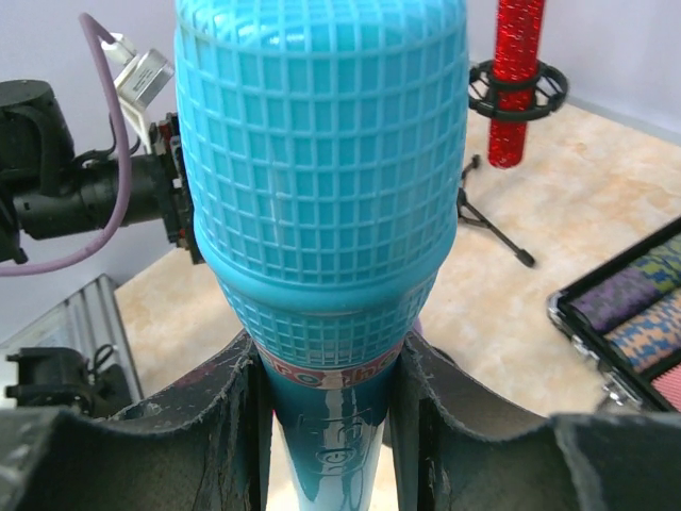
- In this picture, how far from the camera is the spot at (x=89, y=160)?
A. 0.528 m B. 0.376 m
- B
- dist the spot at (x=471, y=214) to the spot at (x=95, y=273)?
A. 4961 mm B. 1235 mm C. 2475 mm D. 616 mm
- D
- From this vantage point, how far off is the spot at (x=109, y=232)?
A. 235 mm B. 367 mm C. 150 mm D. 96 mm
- B
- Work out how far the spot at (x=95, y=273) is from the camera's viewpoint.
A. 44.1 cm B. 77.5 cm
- B
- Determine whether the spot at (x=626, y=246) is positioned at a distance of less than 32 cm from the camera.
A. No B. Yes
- A
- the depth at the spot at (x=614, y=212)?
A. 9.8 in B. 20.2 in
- B
